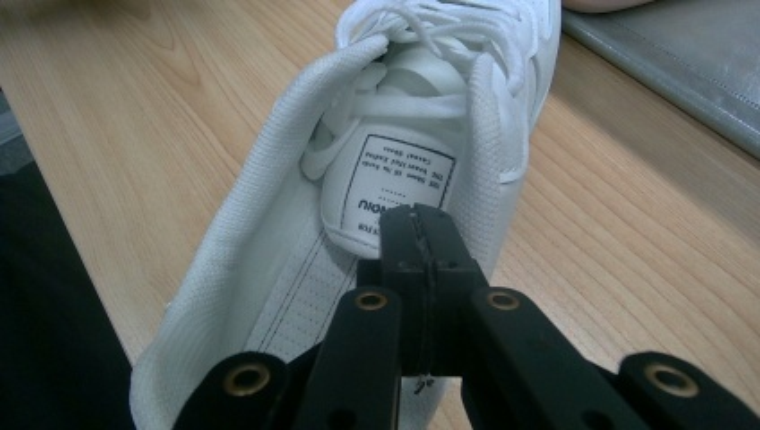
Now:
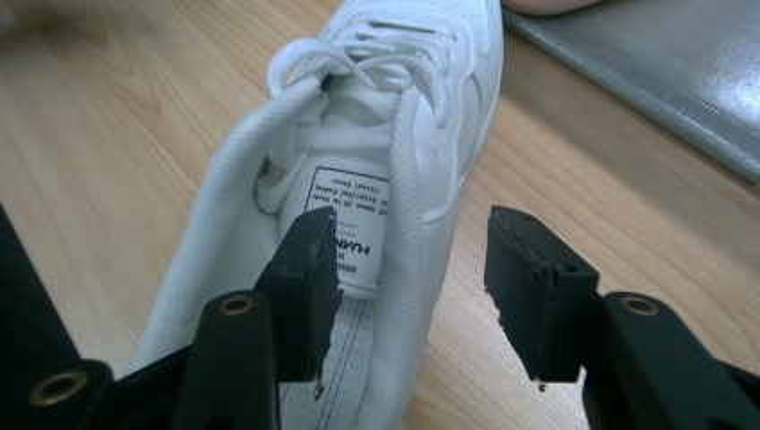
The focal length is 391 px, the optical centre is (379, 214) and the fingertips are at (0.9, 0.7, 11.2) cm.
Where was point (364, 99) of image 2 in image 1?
[422, 72]
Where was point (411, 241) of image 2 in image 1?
[487, 200]
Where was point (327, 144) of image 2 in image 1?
[383, 111]
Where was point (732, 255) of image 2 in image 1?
out of view
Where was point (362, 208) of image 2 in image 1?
[412, 178]
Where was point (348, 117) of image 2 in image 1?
[404, 88]
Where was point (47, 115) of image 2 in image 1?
[88, 84]
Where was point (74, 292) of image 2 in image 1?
[107, 258]
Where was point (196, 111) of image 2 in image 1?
[236, 88]
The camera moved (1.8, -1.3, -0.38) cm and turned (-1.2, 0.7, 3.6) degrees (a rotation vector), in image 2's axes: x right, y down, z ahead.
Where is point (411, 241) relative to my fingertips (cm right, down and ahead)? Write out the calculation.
Same point in image 1: (487, 200)
Lens distortion: small
Without the rotation = (487, 200) rotated by (1.2, -0.7, -3.6) degrees = (481, 185)
Parallax in x = 481 - 411 = 70 px
Pixels from centre = 481 - 379 = 102 px
Depth = (focal length * move right - pixels from centre * move ahead) / parallax = (391 * 1.8 - 102 * (-0.38)) / 70 = (703.8 - (-38.76)) / 70 = 742.56 / 70 = 10.6 cm
Right of the camera = (x - centre x) * depth / focal length = (411 - 379) * 10.6 / 391 = 0.9 cm
Down from the camera = (y - centre y) * depth / focal length = (241 - 214) * 10.6 / 391 = 0.7 cm
From the fingertips = (right, down, depth) - fingertips = (0.9, 0.7, 10.6) - (0.9, 0.7, 11.2) = (0.0, 0.0, -0.6) cm
Between the fingers? yes
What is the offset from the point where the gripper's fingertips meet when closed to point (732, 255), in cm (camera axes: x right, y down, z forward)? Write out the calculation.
Same point in image 1: out of view, so can't triangulate
Depth ≈ 18.6 cm
Right of the camera ≈ 17.0 cm
Down from the camera ≈ 2.0 cm
From the fingertips = (right, down, depth) - fingertips = (17.0, 2.0, 18.6) - (0.9, 0.7, 11.2) = (16.1, 1.3, 7.4) cm
Between the fingers? no
